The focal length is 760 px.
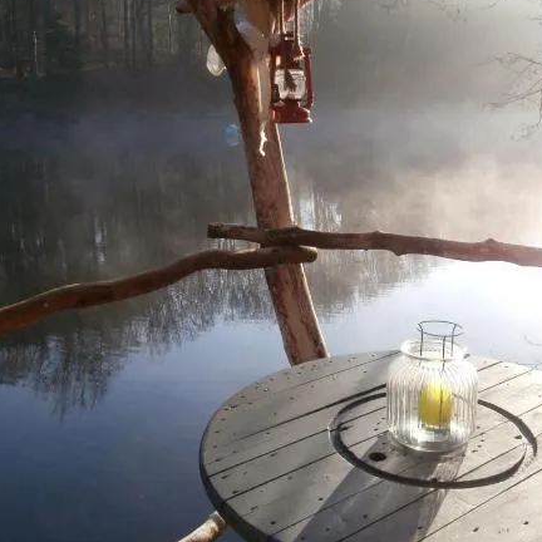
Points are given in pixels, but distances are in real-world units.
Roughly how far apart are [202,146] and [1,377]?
10382mm

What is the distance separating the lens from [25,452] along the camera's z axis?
4.80 meters

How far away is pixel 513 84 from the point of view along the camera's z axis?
4201mm

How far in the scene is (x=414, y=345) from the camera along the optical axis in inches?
49.5

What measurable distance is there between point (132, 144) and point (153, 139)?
602 millimetres

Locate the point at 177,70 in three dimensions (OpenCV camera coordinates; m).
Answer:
(-2.15, -4.60, 17.42)

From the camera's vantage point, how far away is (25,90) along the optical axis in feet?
54.3

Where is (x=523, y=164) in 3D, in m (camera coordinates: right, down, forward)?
(4.48, -1.88, 13.19)

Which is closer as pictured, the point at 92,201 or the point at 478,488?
the point at 478,488

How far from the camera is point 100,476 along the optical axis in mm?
4504

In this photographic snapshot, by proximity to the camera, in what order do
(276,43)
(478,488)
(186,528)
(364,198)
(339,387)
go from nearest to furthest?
(478,488) < (339,387) < (276,43) < (186,528) < (364,198)

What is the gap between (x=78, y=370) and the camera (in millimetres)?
5942

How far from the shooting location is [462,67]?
16146 mm

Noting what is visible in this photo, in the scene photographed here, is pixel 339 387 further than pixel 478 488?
Yes

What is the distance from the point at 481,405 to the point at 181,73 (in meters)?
16.9

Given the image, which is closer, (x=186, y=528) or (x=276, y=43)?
(x=276, y=43)

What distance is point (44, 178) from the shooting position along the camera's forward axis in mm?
12683

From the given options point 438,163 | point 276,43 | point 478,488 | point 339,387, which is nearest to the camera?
point 478,488

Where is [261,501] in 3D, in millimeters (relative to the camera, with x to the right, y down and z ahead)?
(-13, 324, 1088)

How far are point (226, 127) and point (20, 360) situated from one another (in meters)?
10.7

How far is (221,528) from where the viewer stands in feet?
6.09

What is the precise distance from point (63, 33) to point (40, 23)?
83cm

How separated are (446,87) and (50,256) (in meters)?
11.9
